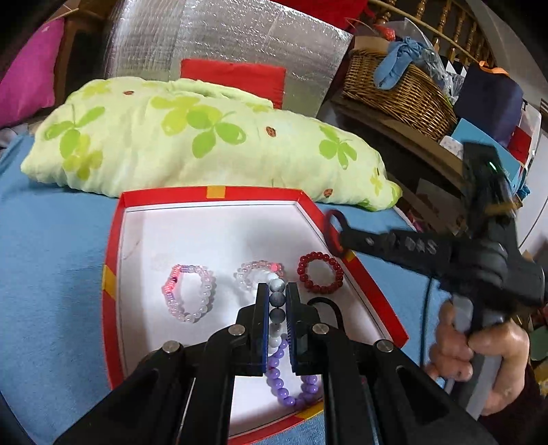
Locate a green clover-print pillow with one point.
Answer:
[206, 137]

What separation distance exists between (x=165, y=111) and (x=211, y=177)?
120 millimetres

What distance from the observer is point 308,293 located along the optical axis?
21.4 centimetres

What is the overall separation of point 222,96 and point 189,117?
334 millimetres

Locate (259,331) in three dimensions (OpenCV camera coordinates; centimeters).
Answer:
(-0.6, 3.9, 7.7)

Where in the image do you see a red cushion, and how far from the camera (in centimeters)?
(233, 79), 59.9 centimeters

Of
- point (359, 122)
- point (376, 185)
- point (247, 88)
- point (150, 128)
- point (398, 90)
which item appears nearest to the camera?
point (150, 128)

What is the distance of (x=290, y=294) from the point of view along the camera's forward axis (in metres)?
0.107

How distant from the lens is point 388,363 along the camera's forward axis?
0.052 metres

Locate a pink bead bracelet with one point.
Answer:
(190, 293)

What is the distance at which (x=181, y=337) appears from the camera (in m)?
0.142

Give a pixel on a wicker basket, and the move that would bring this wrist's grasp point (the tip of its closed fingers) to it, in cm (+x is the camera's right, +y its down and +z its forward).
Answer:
[404,89], offset (41.7, -49.8, 32.0)

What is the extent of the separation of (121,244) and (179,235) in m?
0.068

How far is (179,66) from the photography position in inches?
21.40

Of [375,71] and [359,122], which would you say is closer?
[375,71]

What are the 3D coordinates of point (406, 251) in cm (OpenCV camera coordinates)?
(7.7, 1.0, 10.5)

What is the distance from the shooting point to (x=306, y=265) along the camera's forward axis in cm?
24.4

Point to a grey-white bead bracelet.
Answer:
[276, 301]

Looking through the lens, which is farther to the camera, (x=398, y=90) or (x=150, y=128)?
(x=398, y=90)

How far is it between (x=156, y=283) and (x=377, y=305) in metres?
0.238

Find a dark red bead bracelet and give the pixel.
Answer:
(320, 277)

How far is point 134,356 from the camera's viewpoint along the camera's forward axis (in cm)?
11.5

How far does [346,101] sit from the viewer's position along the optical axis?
0.711 metres
